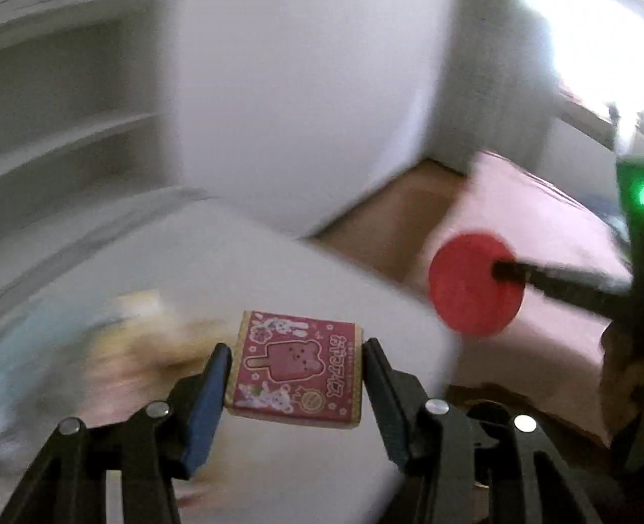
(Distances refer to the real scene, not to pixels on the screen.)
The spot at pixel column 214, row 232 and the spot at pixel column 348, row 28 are 1.051 m apart.
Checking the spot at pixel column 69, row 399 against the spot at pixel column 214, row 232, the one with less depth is the spot at pixel column 69, row 399.
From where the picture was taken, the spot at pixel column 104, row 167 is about 0.426 m away.
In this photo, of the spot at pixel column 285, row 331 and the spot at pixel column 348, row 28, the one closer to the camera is the spot at pixel column 285, row 331.
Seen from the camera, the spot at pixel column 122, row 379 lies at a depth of 0.156 m.
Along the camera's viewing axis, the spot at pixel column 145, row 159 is 0.428 m out.
